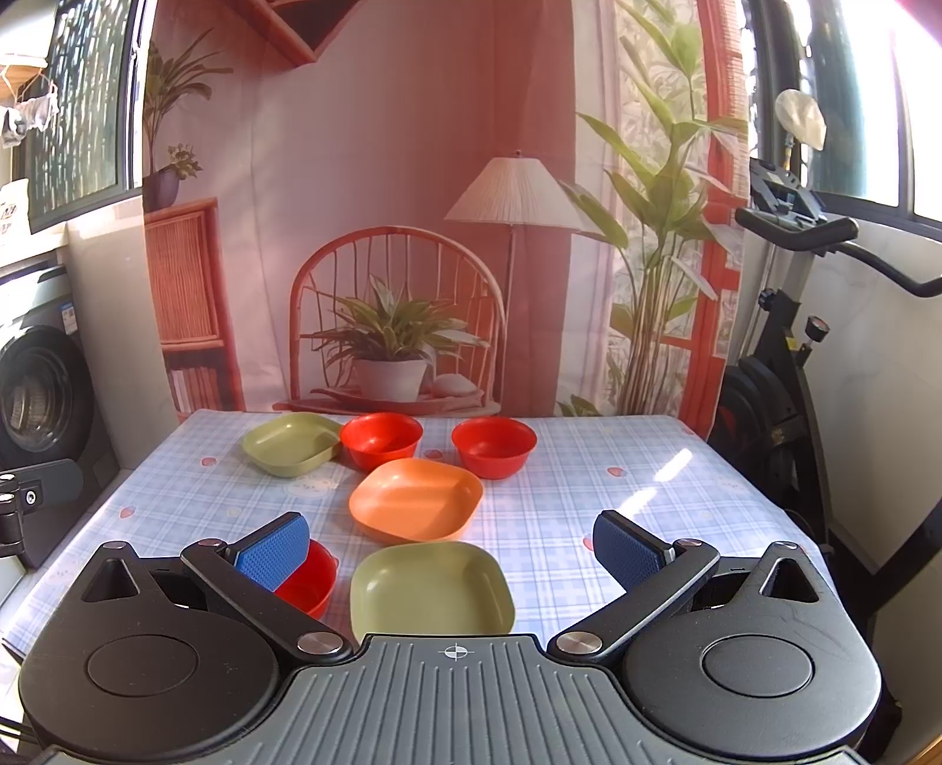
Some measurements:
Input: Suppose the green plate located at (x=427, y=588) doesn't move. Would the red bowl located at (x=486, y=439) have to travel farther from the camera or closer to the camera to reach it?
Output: closer
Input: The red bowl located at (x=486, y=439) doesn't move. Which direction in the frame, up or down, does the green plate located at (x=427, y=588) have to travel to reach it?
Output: up
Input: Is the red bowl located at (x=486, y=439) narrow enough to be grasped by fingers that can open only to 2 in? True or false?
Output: false
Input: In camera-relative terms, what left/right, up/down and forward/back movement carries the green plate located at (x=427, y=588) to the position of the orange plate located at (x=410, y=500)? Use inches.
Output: left by 1.1 in, up by 2.5 in, forward by 5.3 in
